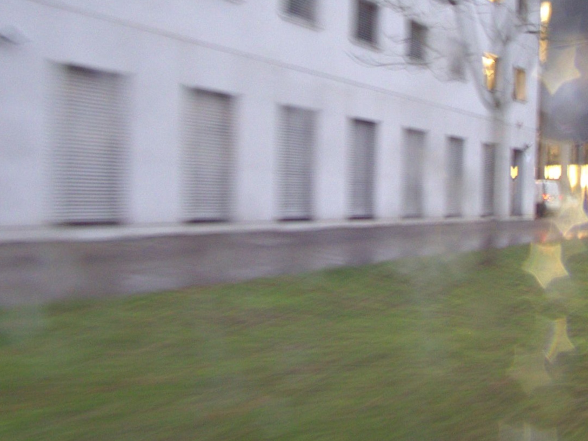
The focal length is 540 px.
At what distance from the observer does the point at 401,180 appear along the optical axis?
17.2 m

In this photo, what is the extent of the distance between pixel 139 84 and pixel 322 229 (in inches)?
216

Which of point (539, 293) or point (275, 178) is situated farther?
point (275, 178)

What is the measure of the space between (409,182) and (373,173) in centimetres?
202

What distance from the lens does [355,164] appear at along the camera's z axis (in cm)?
1605

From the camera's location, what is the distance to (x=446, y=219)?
19.2 metres

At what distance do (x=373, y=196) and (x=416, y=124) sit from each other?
3.10 metres

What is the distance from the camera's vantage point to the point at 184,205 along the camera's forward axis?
1189 cm

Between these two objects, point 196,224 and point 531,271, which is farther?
point 196,224

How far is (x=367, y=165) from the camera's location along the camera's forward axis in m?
16.4

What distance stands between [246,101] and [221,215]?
267 cm

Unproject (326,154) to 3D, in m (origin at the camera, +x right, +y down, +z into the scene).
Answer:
(0.92, -1.75, 14.83)

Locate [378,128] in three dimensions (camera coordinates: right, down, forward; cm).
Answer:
(261, -274, 1646)

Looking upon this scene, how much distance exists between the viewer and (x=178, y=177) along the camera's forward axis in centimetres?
1176

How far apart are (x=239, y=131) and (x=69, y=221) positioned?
427cm

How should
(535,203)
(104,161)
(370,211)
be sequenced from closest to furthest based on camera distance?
(104,161)
(370,211)
(535,203)

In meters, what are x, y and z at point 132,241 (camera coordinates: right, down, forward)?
(-2.94, 0.37, 10.04)

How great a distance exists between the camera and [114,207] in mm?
11068

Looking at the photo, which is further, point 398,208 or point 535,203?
point 535,203

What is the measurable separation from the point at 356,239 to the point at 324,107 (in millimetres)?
4482

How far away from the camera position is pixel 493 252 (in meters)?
9.46

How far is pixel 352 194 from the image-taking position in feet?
52.4

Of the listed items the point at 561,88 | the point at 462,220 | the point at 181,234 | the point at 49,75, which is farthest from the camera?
the point at 462,220
